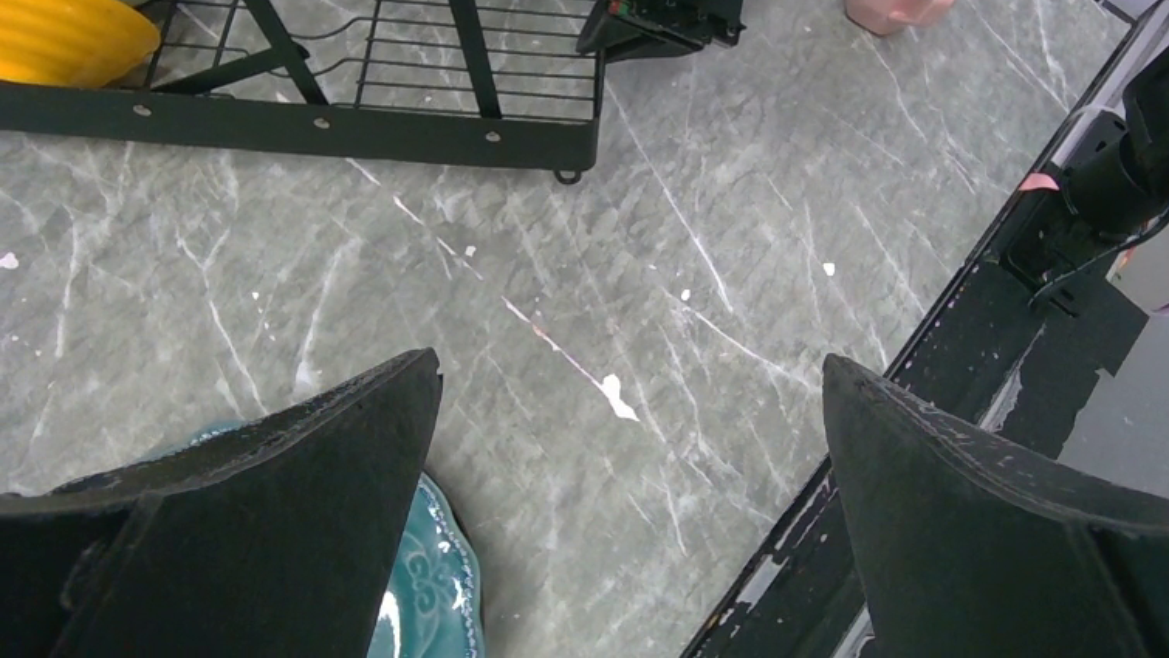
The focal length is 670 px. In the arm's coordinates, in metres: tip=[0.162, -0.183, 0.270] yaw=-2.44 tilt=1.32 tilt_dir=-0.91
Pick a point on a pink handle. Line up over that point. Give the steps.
Pink handle: pixel (937, 6)
Where the gripper would land: (566, 507)
Gap right in the picture ~ 0.234 m
Gap up in the picture ~ 0.336 m
Picture right, in the arm's axes = (cos(yaw), sin(yaw)) = (cos(-2.44), sin(-2.44)) = (-0.764, -0.645)
Picture up, in the arm's axes = (-sin(yaw), cos(yaw)) = (0.645, -0.764)
Move = gap right * picture right + gap up * picture up = 0.234 * (-0.764, -0.645) + 0.336 * (0.645, -0.764) = (0.038, -0.408) m
Target = tip + move = (0.162, -0.183) + (0.038, -0.408) = (0.200, -0.591) m
Distance to move = sqrt(0.038**2 + (-0.408)**2) = 0.410 m
Lined up before moving (within 0.02 m)? 0.410 >= 0.02, so no
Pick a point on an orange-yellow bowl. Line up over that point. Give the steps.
Orange-yellow bowl: pixel (75, 37)
Where the gripper would land: (566, 507)
Gap right in the picture ~ -0.284 m
Gap up in the picture ~ 0.223 m
Picture right, in the arm's axes = (cos(yaw), sin(yaw)) = (cos(-2.44), sin(-2.44)) = (-0.764, -0.645)
Picture up, in the arm's axes = (-sin(yaw), cos(yaw)) = (0.645, -0.764)
Move = gap right * picture right + gap up * picture up = -0.284 * (-0.764, -0.645) + 0.223 * (0.645, -0.764) = (0.361, 0.013) m
Target = tip + move = (0.162, -0.183) + (0.361, 0.013) = (0.523, -0.170) m
Distance to move = sqrt(0.361**2 + 0.013**2) = 0.361 m
Lined up before moving (within 0.02 m)? 0.361 >= 0.02, so no
